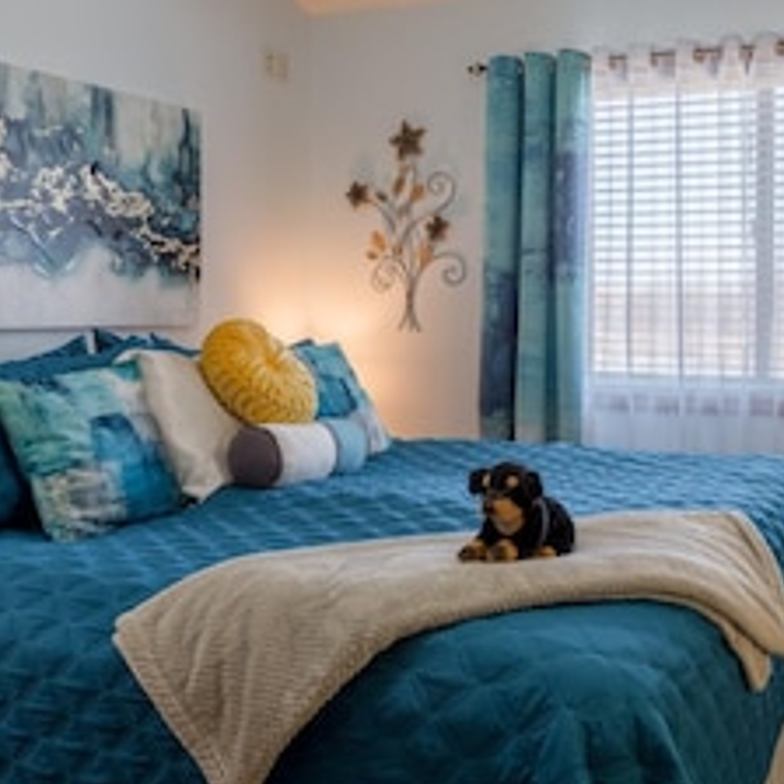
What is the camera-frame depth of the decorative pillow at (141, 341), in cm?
344.6
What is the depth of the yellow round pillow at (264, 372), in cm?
310.5
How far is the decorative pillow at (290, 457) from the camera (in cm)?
300.0
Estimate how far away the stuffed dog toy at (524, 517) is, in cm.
195.5
